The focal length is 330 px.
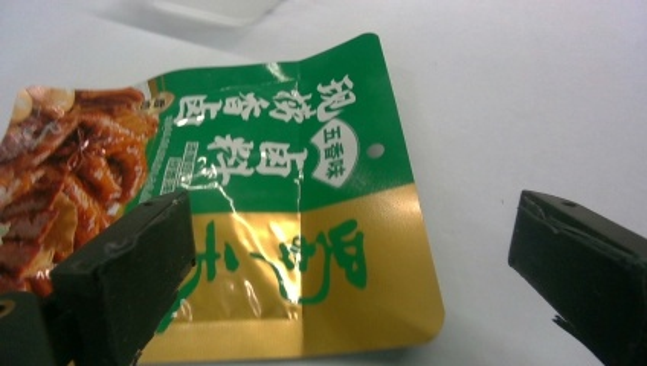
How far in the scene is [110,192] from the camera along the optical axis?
161 mm

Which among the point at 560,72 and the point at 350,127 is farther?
the point at 560,72

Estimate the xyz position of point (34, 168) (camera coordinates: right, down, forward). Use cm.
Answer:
(-15.5, -0.8, 17.7)

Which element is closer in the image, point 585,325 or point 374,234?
point 585,325

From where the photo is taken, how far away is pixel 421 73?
8.70 inches

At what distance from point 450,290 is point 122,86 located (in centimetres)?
24.9

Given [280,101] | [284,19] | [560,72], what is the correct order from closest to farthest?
[280,101], [560,72], [284,19]

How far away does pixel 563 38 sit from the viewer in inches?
9.08

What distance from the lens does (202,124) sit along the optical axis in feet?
0.598

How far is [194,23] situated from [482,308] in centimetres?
29.2

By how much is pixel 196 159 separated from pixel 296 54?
4.71 inches

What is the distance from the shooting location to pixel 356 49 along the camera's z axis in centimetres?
19.3

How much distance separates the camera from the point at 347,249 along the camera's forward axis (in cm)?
13.5

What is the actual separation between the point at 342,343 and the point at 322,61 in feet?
0.509

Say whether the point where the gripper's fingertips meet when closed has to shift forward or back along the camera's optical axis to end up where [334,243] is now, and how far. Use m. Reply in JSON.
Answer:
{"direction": "forward", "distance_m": 0.027}

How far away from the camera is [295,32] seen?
0.259m

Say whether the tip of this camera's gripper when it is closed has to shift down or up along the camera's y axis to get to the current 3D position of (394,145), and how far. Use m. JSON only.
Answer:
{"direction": "up", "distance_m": 0.023}

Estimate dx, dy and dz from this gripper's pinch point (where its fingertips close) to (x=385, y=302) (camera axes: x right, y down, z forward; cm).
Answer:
(1.4, 3.7, 0.7)

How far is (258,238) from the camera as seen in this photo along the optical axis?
146mm

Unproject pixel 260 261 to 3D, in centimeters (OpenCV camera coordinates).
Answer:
(-2.7, 3.4, 14.1)

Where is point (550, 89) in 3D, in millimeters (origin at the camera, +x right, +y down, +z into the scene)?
(142, -58, 205)

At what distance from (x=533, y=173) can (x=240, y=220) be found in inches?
5.95

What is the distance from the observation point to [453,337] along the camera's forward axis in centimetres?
13.4

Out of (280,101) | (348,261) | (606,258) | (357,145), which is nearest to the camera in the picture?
(606,258)

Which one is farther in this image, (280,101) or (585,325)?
(280,101)

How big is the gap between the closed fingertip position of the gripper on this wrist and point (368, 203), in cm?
3.1

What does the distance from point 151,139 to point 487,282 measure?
182mm
